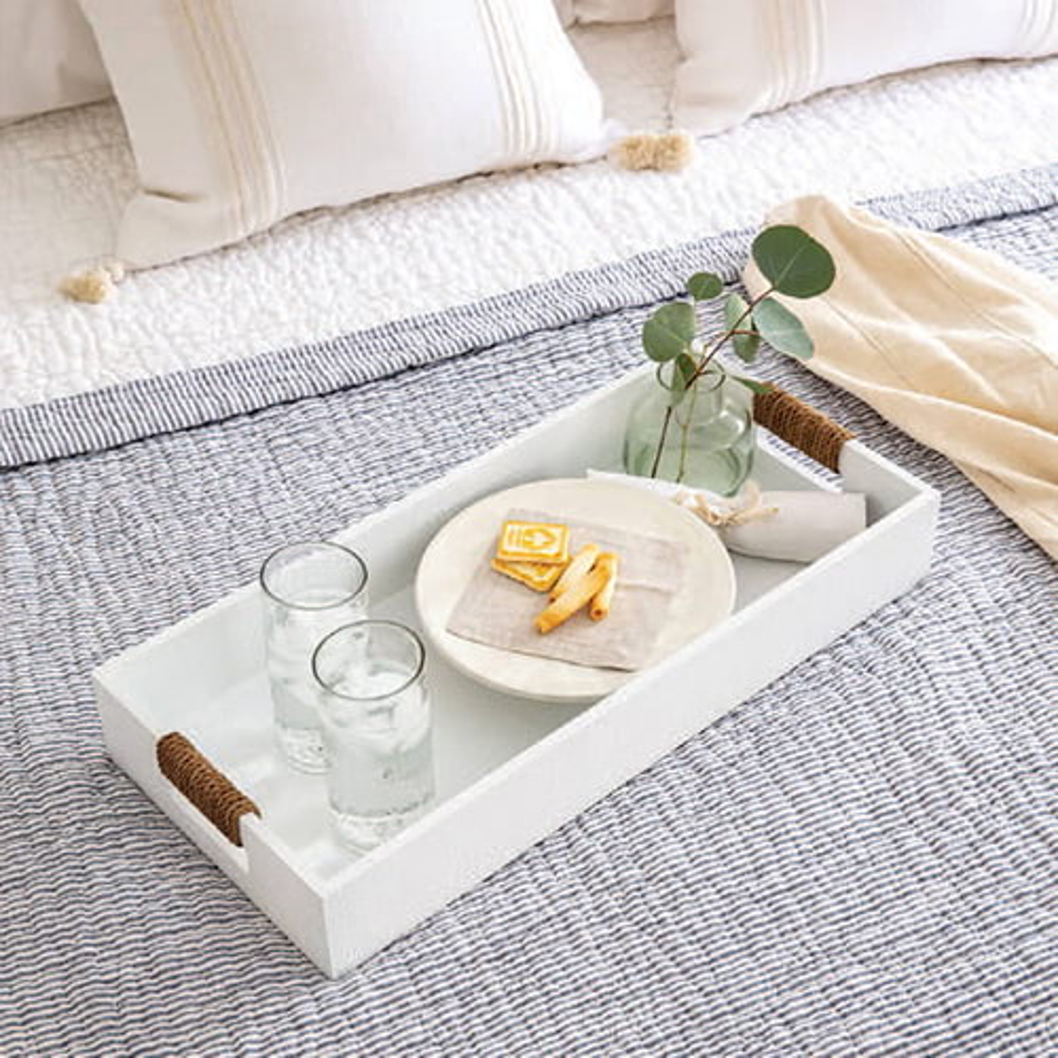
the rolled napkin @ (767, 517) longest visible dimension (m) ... 0.2
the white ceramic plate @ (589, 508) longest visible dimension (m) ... 0.2
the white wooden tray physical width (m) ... 0.2
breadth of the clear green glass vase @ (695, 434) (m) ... 0.1
